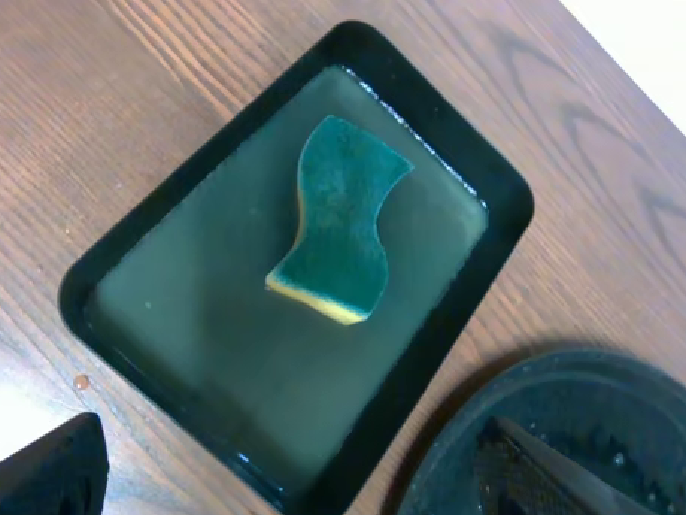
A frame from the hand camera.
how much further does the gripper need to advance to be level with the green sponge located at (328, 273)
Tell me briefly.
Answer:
183 millimetres more.
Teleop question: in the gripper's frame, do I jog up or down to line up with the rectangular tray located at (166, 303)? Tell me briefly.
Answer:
It's down.
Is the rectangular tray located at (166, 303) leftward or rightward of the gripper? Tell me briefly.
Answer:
Left for the rectangular tray located at (166, 303).
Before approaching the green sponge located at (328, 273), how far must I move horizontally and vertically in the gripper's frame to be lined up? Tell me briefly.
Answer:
It's 22 millimetres right and 55 millimetres down.
